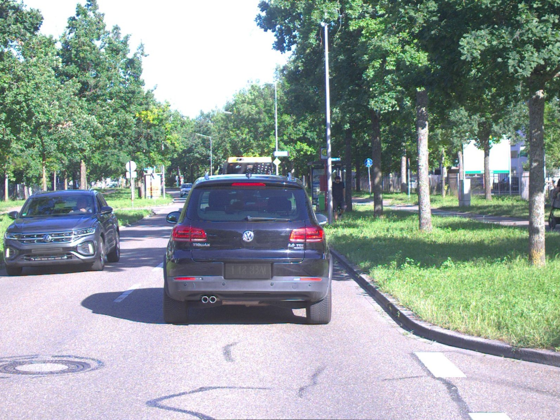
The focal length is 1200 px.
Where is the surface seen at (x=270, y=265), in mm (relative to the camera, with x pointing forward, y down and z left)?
(12157, 554, 102)

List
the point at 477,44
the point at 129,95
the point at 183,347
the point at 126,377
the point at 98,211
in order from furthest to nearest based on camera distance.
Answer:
the point at 129,95
the point at 98,211
the point at 477,44
the point at 183,347
the point at 126,377

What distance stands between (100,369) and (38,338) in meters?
2.18

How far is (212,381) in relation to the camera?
30.9 ft

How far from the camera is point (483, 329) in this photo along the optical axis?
11639 millimetres

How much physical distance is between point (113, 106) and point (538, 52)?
45.6 metres

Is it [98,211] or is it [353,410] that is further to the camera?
[98,211]

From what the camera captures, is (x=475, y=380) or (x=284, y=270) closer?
(x=475, y=380)

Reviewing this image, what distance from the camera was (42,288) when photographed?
1897 centimetres

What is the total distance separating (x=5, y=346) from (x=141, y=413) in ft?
13.4

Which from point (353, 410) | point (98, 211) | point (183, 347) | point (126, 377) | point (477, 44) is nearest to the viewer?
point (353, 410)

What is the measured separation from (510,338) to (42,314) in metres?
6.23

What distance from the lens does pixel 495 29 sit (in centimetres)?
1643

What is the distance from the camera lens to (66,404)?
8.50m

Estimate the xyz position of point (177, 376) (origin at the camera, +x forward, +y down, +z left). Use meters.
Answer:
(9.75, 1.34, 0.83)

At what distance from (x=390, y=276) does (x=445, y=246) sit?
6.98 metres

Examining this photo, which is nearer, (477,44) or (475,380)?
(475,380)

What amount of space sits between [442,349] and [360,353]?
0.85 meters

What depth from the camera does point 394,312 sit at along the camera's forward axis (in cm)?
1486

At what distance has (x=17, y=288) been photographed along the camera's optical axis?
19189mm

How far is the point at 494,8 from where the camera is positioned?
16092 millimetres

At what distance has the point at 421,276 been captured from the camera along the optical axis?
1704cm

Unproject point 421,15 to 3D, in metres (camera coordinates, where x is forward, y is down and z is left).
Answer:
(16.49, -2.66, -1.95)
